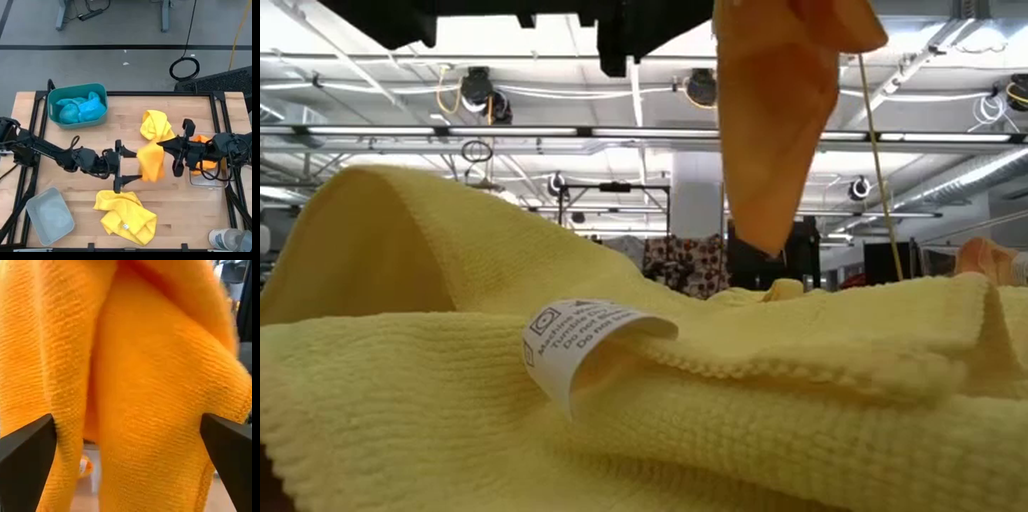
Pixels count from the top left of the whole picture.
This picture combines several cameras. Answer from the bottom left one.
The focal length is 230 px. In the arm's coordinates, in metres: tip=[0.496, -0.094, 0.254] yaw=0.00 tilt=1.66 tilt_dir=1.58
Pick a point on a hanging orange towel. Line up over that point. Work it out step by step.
Hanging orange towel: pixel (121, 365)
Where the gripper would land: (130, 427)
Error right in the picture ≈ -0.006 m
Error up in the picture ≈ 0.006 m
Picture right, in the arm's axes = (cos(yaw), sin(yaw)) = (cos(0.00), sin(0.00)) = (1.000, 0.000)
Picture up, in the arm's axes = (-sin(yaw), cos(yaw)) = (0.000, 1.000)
Move = error right × picture right + error up × picture up = -0.006 × (1.000, 0.000) + 0.006 × (0.000, 1.000) = (-0.006, 0.006) m
Target = tip + move = (0.496, -0.094) + (-0.006, 0.006) = (0.490, -0.088) m
Distance to move = √((-0.006)² + 0.006²) = 0.008 m
Lined up before moving (within 0.02 m)? 0.008 < 0.02, so yes
